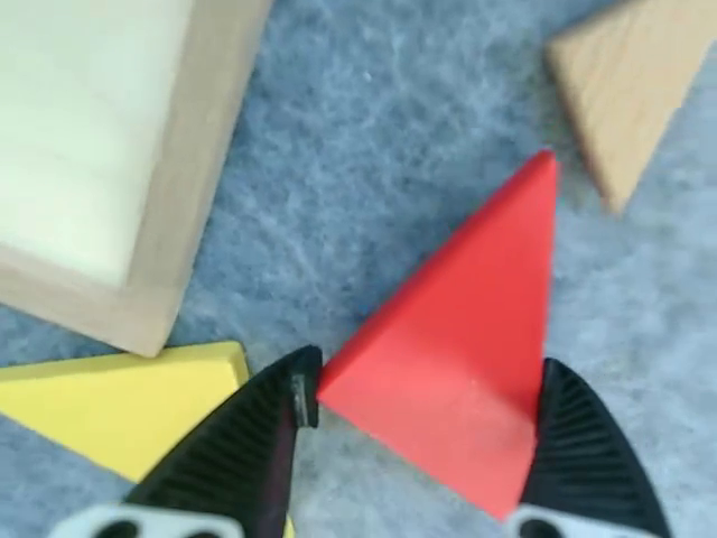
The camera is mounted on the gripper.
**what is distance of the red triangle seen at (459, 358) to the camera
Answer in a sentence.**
The camera is 10.4 centimetres from the red triangle seen at (459, 358).

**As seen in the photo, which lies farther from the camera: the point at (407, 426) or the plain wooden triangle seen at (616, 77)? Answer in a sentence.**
The point at (407, 426) is the farther one.

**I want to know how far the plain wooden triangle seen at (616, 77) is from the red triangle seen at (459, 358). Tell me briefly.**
Looks like 5.9 centimetres.

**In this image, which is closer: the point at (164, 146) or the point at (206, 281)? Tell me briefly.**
The point at (164, 146), I think.

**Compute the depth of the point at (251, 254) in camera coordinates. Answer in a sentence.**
The depth is 11.3 centimetres.

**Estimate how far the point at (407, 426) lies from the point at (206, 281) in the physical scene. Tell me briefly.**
Straight line: 5.6 centimetres.

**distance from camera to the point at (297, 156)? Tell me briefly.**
About 10.3 centimetres from the camera.

